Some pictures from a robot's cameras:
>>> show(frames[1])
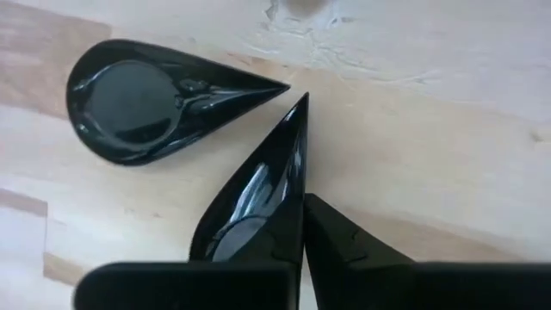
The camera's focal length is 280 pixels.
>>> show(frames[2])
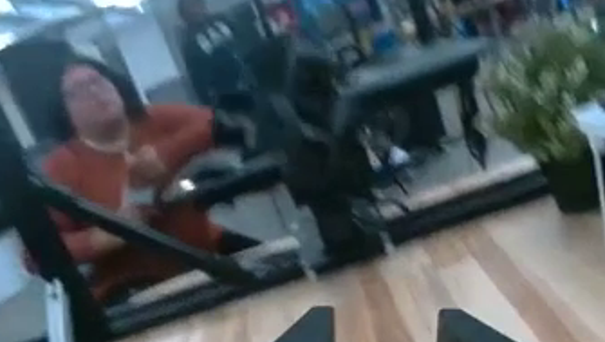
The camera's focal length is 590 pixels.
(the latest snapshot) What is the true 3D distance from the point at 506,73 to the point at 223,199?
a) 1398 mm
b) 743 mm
b

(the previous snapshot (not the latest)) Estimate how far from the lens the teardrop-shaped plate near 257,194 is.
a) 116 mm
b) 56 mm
a

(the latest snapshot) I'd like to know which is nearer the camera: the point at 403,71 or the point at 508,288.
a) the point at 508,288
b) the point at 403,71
a

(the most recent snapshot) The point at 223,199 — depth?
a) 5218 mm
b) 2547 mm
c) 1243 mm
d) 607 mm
c

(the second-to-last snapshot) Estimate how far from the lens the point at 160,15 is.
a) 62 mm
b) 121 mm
b

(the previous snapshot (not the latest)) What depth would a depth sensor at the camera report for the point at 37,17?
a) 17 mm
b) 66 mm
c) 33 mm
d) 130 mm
d

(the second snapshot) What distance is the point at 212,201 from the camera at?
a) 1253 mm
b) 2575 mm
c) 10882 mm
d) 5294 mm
a

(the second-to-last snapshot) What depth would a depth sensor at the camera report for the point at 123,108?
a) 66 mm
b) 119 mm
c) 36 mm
b

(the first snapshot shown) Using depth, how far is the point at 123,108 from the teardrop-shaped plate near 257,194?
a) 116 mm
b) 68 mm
b

